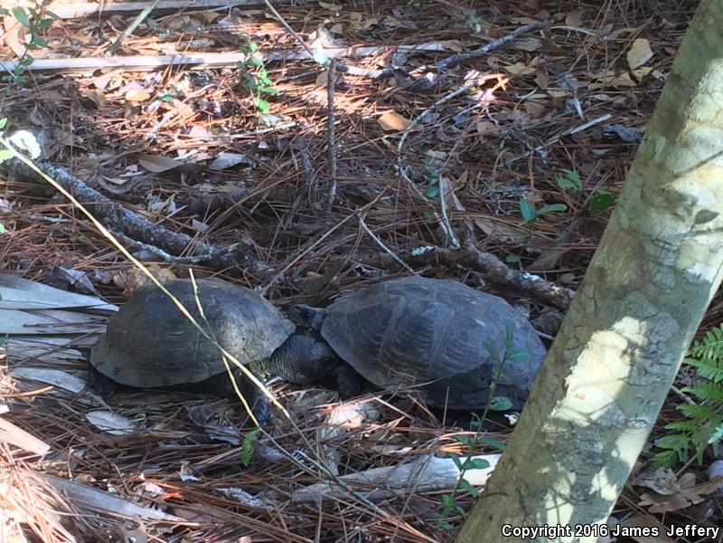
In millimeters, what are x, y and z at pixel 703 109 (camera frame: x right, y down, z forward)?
(641, -304, 1332)

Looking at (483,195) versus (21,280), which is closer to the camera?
(21,280)

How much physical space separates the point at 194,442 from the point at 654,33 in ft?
15.3

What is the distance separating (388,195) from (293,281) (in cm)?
86

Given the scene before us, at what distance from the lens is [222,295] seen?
3115 millimetres

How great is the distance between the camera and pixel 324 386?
3.15 m

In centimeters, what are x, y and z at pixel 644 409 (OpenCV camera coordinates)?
(60, 29, 151)

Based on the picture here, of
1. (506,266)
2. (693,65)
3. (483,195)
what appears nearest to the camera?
(693,65)

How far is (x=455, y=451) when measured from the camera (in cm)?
253

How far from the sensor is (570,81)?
5.04 metres

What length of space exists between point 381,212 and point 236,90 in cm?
186

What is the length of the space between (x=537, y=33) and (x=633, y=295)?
4.72 meters

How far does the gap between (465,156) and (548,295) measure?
1.55 m

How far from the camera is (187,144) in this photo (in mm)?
4695

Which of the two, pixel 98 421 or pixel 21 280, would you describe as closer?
pixel 98 421

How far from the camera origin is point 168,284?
318 cm

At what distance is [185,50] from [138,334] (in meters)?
3.40

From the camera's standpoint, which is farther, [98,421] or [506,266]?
[506,266]

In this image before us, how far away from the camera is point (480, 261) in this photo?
3.42 metres

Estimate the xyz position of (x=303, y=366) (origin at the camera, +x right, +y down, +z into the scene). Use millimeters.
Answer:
(-256, 415, 3119)

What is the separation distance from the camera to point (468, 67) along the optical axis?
5324mm

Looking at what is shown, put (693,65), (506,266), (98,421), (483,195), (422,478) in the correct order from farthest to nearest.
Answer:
1. (483,195)
2. (506,266)
3. (98,421)
4. (422,478)
5. (693,65)

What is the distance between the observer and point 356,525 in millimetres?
2176
